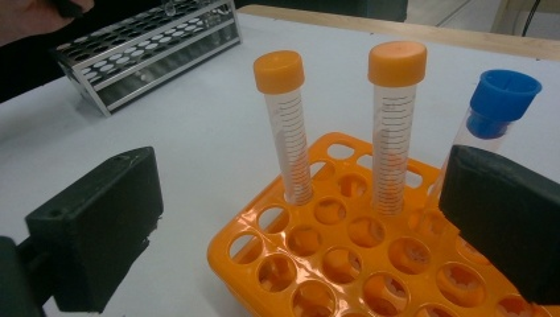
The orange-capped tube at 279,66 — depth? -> Around 0.12 metres
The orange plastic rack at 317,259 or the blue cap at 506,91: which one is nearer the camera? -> The blue cap
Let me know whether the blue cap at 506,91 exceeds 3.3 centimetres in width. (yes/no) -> No
